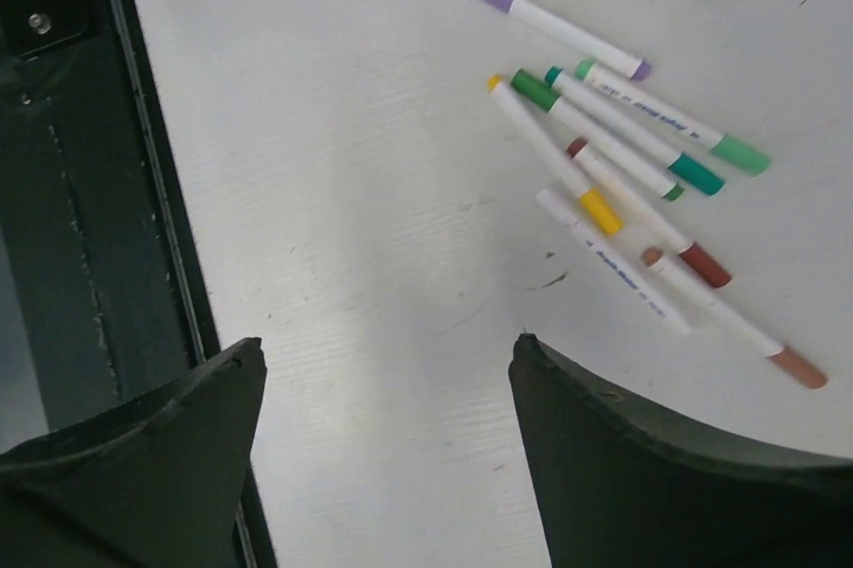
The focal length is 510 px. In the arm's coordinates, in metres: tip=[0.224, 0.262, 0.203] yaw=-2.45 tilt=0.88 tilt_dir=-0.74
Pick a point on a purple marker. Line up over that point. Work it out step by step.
Purple marker: pixel (595, 50)
Where the gripper would land: (440, 311)
Offset right in the picture ≈ 0.094 m
Offset up in the picture ≈ 0.159 m
Picture right, in the arm's axes = (cos(yaw), sin(yaw)) = (cos(-2.45), sin(-2.45)) = (-0.770, -0.638)
Picture up, in the arm's axes = (-sin(yaw), cos(yaw)) = (0.638, -0.770)
Move = offset right · picture right + offset up · picture up = 0.094 · (-0.770, -0.638) + 0.159 · (0.638, -0.770) = (0.029, -0.182) m
New position = tip + move = (0.224, 0.262) + (0.029, -0.182) = (0.253, 0.080) m
Length of the move = √(0.029² + (-0.182)²) = 0.184 m
Already lined up (within 0.02 m)? 0.184 ≥ 0.02, so no
